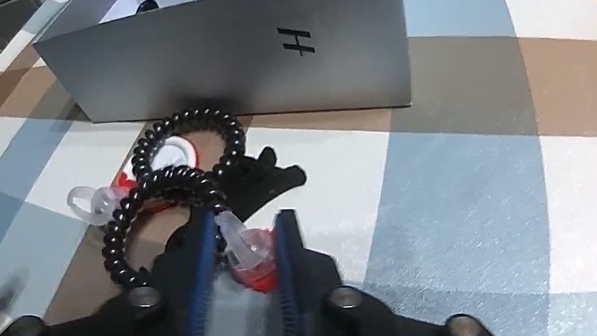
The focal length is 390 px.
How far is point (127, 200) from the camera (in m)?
0.15
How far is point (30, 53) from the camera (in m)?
0.36
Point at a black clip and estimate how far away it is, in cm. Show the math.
Position in the image: (267, 176)
Endpoints: (245, 155), (273, 199)
Size in pixels = sqrt((273 - 245)^2 + (199 - 155)^2) = 52 px
Physical size ≈ 2.0 cm
Distance from the camera = focal length * physical size / size in pixels = 390 * 2.0 / 52 = 15.0 cm
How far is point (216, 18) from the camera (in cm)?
14.7
